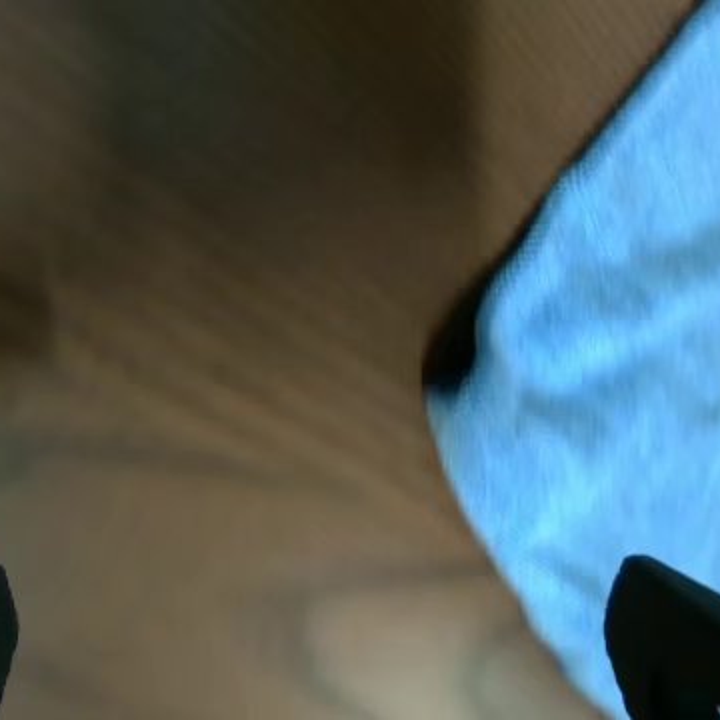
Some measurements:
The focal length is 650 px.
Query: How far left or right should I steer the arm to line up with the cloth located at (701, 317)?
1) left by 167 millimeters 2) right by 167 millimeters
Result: 2
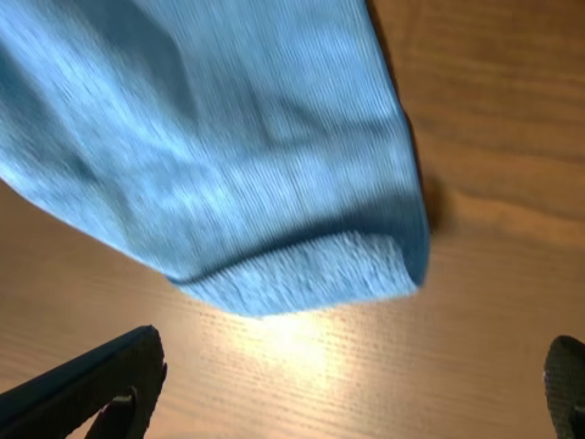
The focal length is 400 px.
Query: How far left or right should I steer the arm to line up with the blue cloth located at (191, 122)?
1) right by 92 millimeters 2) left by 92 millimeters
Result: 2
